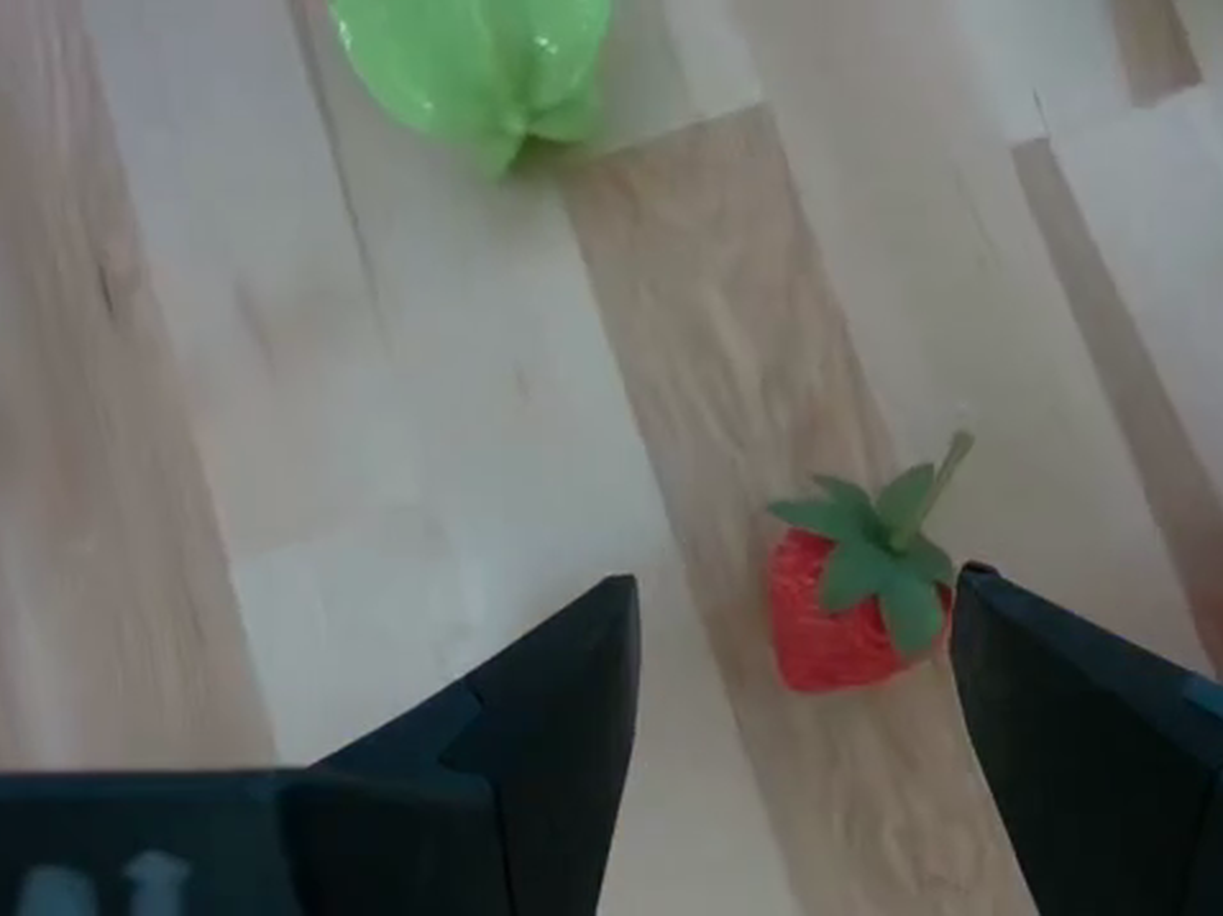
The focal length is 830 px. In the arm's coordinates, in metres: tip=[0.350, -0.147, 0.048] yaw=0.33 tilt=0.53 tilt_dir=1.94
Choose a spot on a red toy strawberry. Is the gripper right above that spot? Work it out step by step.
Red toy strawberry: at (863, 579)
Going straight down, the gripper lands at: (779, 609)
Error right in the picture ≈ 0.013 m
Error up in the picture ≈ 0.004 m
Picture right, in the arm's axes = (cos(yaw), sin(yaw)) = (cos(0.33), sin(0.33)) = (0.946, 0.324)
Picture up, in the arm's axes = (-sin(yaw), cos(yaw)) = (-0.324, 0.946)
Move = error right * picture right + error up * picture up = 0.013 * (0.946, 0.324) + 0.004 * (-0.324, 0.946) = (0.011, 0.008) m
Target = tip + move = (0.350, -0.147) + (0.011, 0.008) = (0.361, -0.139) m
Length of the move = sqrt(0.011^2 + 0.008^2) = 0.014 m
Lined up (within 0.02 m)? 0.014 < 0.02, so yes
